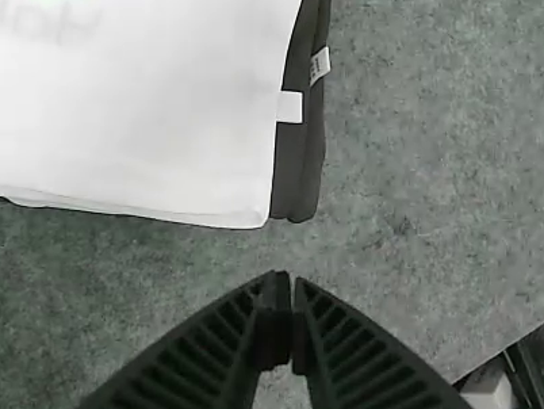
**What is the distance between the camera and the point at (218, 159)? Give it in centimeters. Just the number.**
26.0

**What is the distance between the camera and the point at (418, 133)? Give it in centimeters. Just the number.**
37.3

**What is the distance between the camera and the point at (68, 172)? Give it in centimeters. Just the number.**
25.0

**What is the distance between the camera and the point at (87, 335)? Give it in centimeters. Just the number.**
30.4

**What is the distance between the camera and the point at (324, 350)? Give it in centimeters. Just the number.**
10.9

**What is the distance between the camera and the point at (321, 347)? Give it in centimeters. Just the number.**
10.9

